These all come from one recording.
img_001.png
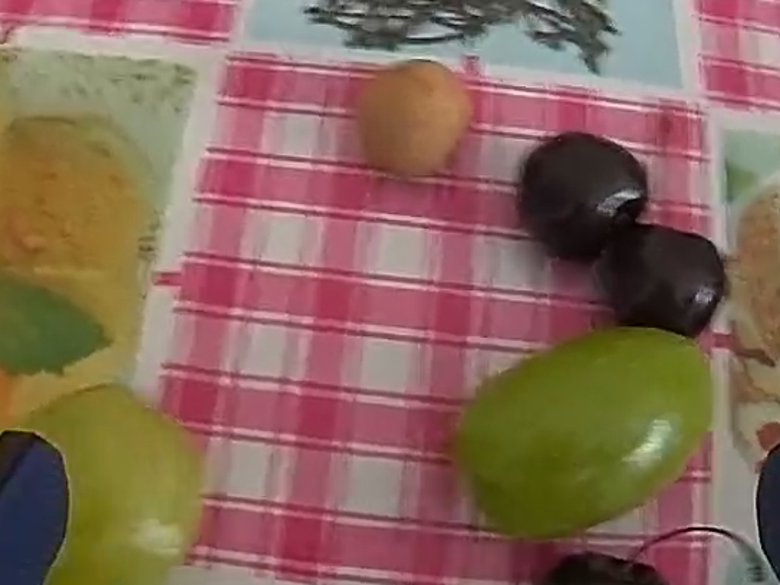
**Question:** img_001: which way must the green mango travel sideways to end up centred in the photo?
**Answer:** left

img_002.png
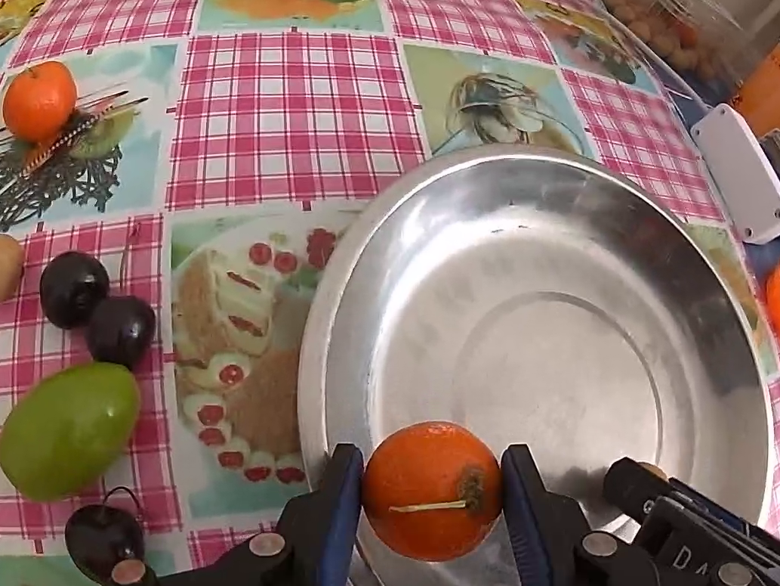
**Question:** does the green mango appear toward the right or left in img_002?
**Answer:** left

